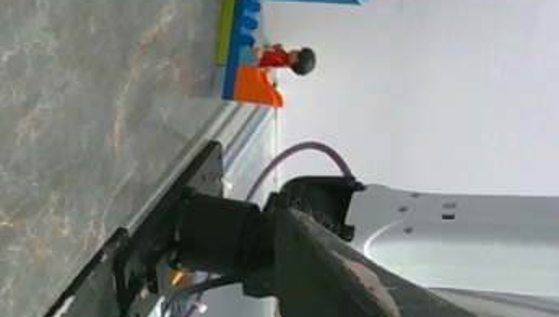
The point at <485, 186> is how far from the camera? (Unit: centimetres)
I'd say 83.6 cm.
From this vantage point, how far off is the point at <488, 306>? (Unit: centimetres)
About 89.8 cm from the camera.
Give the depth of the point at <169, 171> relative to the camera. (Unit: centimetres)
Roughly 56.4 cm.
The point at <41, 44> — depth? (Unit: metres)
0.358 m from the camera.
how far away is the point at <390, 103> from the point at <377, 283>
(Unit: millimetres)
721 mm or so.
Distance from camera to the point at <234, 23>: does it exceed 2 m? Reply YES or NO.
NO
